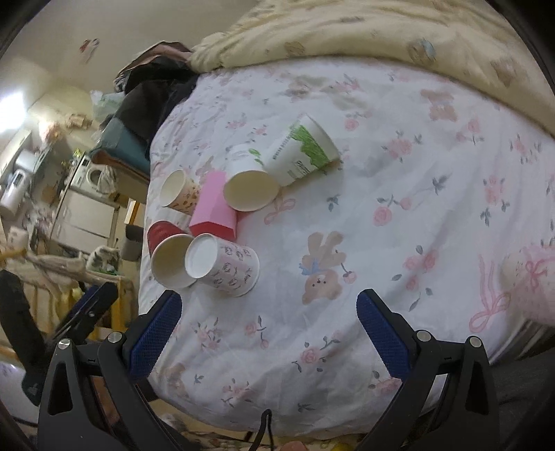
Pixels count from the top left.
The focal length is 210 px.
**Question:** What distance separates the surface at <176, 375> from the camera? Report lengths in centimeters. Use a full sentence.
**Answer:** Looking through the camera, the surface at <176, 375> is about 24.9 centimeters away.

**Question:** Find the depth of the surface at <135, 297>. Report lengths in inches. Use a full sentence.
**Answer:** The camera is separated from the surface at <135, 297> by 55.1 inches.

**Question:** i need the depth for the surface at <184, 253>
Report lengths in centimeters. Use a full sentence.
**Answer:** Along the camera's viewing axis, the surface at <184, 253> is 30.3 centimeters out.

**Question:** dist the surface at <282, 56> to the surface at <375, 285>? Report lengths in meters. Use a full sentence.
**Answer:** In the real scene, the surface at <282, 56> and the surface at <375, 285> are separated by 0.514 meters, point to point.

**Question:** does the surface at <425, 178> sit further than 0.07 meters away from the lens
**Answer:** Yep

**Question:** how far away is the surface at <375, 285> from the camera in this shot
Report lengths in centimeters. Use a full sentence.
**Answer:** The distance between the lens and the surface at <375, 285> is 17.4 centimeters.

